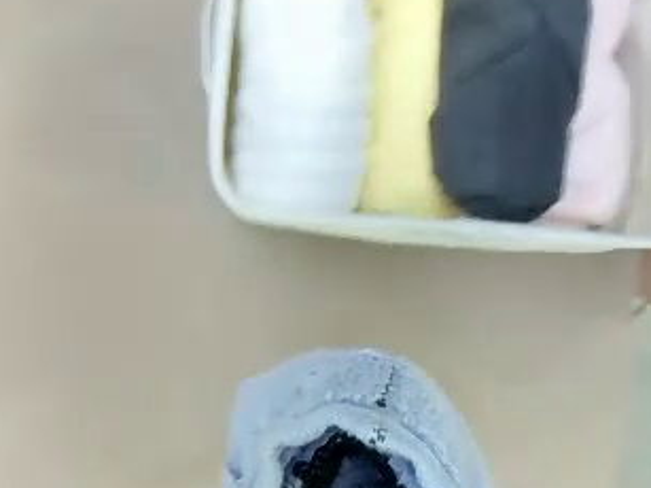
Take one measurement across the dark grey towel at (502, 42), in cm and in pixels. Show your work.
True size ≈ 7.9 cm
Edges: (444, 38), (584, 49)
Apparent size = sqrt((584 - 444)^2 + (49 - 38)^2) = 140 px
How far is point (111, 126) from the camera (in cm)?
50.0
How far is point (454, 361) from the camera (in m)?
0.568
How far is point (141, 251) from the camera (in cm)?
51.8
